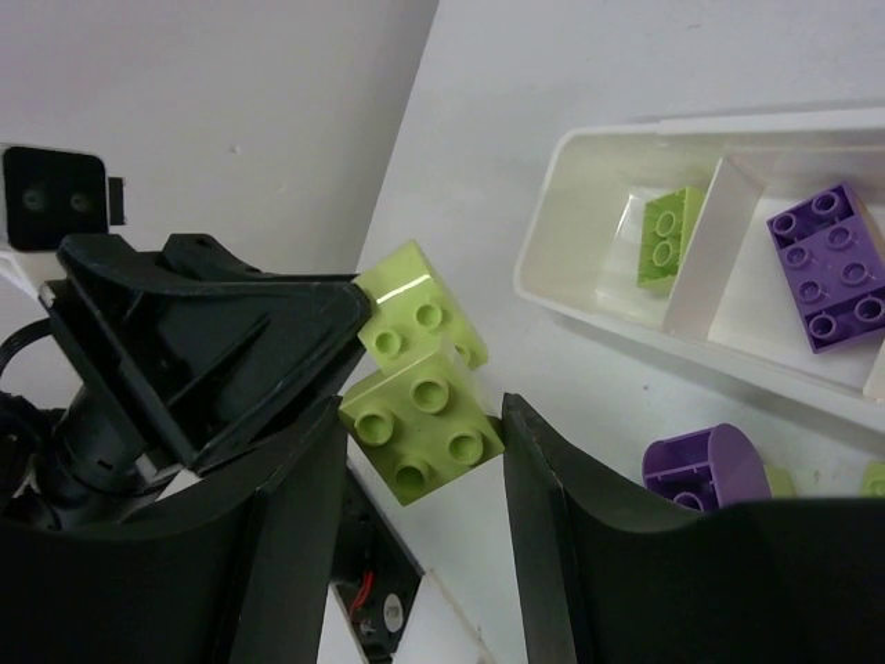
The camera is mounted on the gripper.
If this photo were rotated 180 degrees, would the white container tray at (726, 317) end up right of centre?
A. yes
B. no
B
With x increasing rightward in the image, would sorting the list [the purple lego at (827, 242), the yellow-green lego at (416, 310)] by ascending x leave it unchanged?
A. yes
B. no
B
If the box drawn around the purple lego at (827, 242) is expanded until it covers the green brick at (416, 418) too, which vertical edge of the box stays where it was, the left or right one?
A. left
B. right
B
For an observer way out past the green brick at (416, 418) and the purple lego at (827, 242), facing the camera, which would be the foreground object, the green brick at (416, 418) or the purple lego at (827, 242)?
A. the purple lego
B. the green brick
A
